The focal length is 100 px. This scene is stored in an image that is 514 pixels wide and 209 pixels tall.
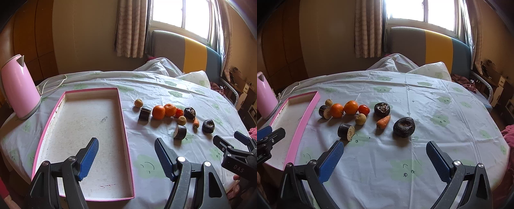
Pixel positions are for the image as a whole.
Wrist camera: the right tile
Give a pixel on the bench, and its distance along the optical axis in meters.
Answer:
(417,99), 0.311 meters

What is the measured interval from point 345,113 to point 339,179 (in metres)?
0.175

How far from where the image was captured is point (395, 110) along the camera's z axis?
0.275m

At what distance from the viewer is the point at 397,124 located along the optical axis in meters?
0.207

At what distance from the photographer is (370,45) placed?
876 mm

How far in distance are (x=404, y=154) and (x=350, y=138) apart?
0.115 meters

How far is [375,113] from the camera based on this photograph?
0.262 m

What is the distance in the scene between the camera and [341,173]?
5.49 inches

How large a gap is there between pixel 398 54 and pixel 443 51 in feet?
2.034

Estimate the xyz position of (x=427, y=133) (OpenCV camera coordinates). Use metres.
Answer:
(0.100, 0.050, 0.211)

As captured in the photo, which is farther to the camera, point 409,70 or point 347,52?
point 347,52

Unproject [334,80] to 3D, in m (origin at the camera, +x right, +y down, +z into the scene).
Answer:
(-0.247, -0.155, 0.421)

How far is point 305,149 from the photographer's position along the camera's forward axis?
0.541 feet

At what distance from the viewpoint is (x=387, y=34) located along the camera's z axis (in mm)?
889

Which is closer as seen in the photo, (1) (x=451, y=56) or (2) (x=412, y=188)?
(2) (x=412, y=188)

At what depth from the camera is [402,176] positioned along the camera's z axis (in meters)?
0.141

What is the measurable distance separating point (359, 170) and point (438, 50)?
123.4cm
